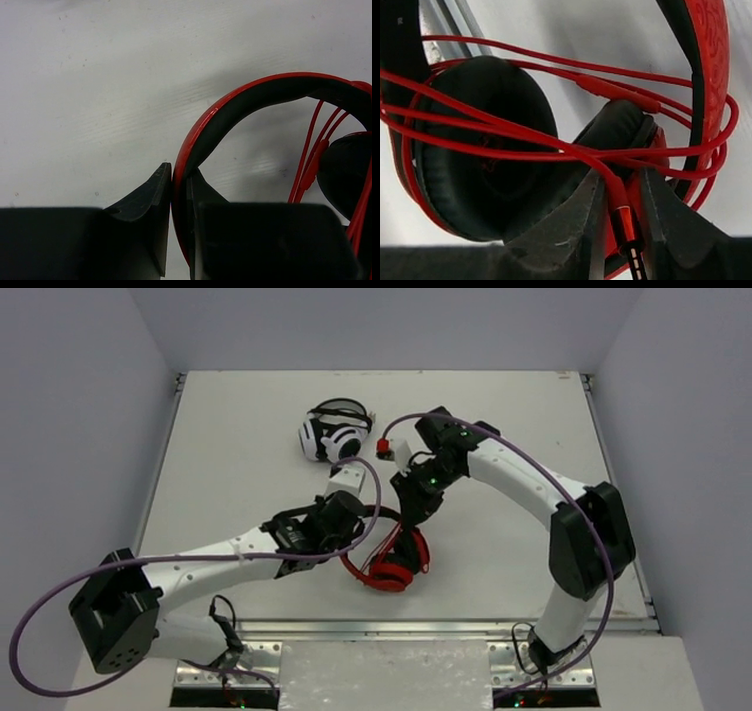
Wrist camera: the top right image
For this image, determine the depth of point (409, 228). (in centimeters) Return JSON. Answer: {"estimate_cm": 48.1}
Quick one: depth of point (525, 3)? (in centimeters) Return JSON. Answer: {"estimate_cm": 28.8}
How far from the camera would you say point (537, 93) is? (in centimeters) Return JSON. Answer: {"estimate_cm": 24.0}
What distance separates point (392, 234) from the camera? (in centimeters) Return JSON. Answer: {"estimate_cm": 51.0}
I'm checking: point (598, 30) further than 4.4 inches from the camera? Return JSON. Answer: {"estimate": true}
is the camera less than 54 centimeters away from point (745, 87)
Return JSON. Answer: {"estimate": true}
